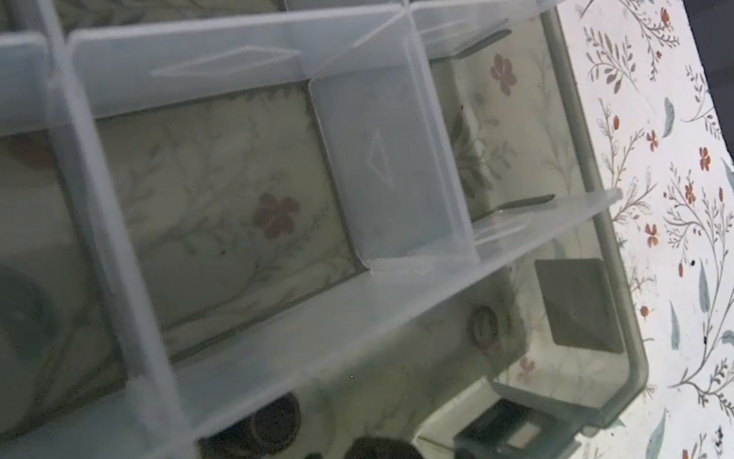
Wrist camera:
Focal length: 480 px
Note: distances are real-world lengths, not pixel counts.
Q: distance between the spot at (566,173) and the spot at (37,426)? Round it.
About 17 centimeters.
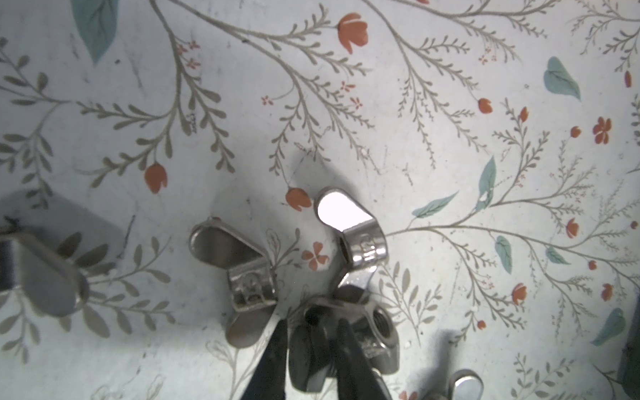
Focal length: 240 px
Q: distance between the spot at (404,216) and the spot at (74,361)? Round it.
About 15 centimeters.
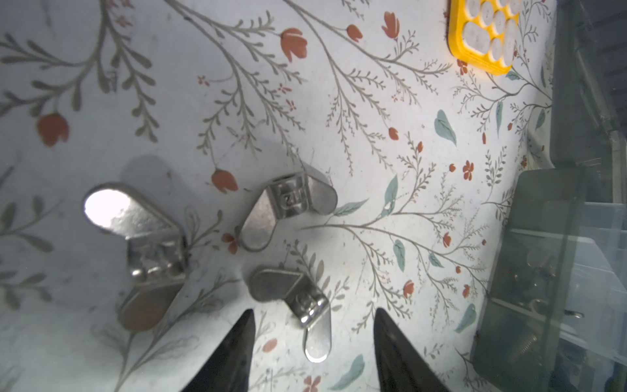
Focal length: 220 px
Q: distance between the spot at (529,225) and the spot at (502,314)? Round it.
About 8 centimeters.
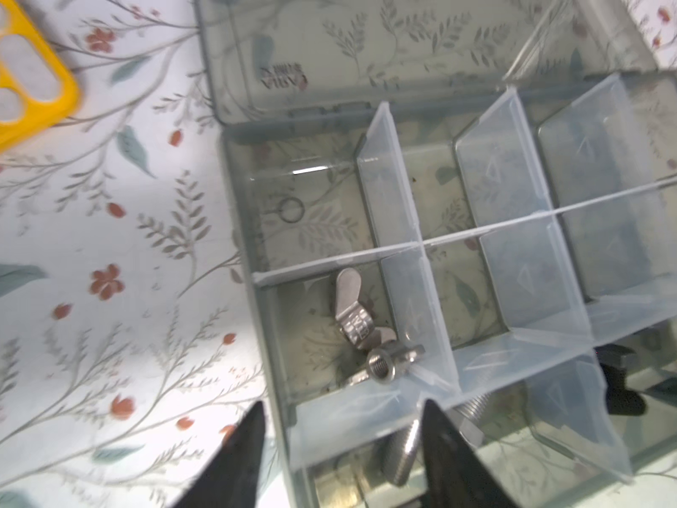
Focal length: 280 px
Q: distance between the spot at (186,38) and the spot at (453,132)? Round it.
About 18 centimeters.
